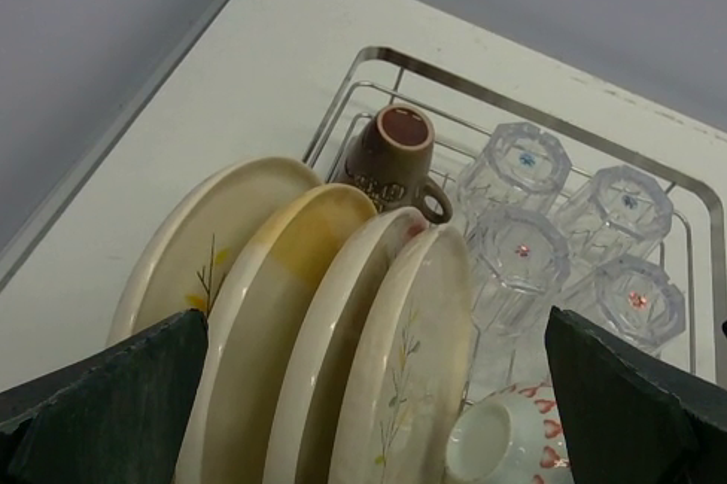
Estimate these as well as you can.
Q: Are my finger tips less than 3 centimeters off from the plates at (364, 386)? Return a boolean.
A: False
